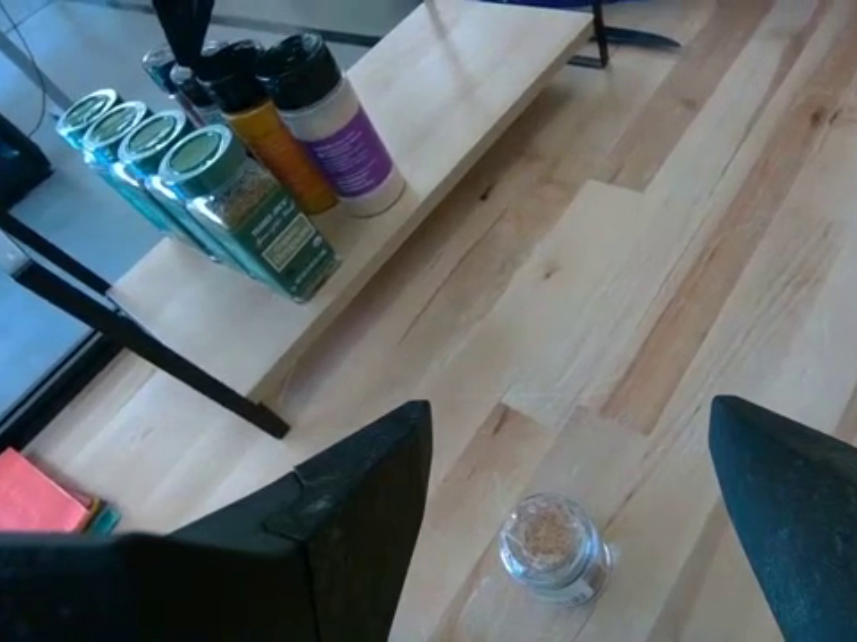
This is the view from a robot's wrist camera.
Centering the tool tip on the purple label calls for a sideways translation of 112 mm left.
Along where the gripper points, the separation between its tips and the purple label is 282 mm.
Depth-wise, along the approach, the small jar near 552,546 lies in front of the fingers by 91 mm.
Pointing the TCP at the small jar near 552,546 means moving it in the image down.
